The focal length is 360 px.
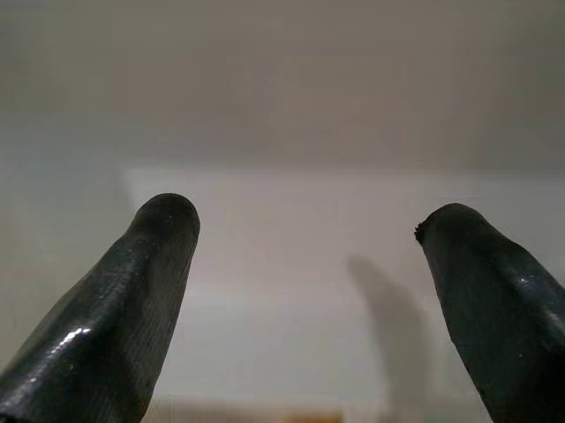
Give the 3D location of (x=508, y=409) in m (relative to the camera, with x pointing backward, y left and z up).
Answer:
(-0.064, -0.041, -0.037)

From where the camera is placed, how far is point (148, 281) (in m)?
0.065

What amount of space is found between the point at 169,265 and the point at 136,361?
20 mm

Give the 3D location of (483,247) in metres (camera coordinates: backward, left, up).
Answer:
(-0.073, -0.041, -0.008)

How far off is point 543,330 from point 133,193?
15.4 cm

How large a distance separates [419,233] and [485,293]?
0.044 metres

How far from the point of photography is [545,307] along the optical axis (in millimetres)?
59

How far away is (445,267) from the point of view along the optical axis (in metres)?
0.087

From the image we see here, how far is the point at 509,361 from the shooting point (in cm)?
6.4

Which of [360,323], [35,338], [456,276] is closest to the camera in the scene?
[35,338]

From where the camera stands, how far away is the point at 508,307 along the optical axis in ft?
0.209

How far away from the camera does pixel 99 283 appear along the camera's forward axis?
0.193 feet

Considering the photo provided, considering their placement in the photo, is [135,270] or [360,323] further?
[360,323]

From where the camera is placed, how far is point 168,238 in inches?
3.01

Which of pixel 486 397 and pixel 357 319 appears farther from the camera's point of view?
pixel 357 319

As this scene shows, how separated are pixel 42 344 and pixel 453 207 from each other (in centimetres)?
9.2

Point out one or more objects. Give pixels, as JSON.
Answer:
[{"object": "white door wall", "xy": [300, 203]}]

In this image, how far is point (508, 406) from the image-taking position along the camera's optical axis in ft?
0.212
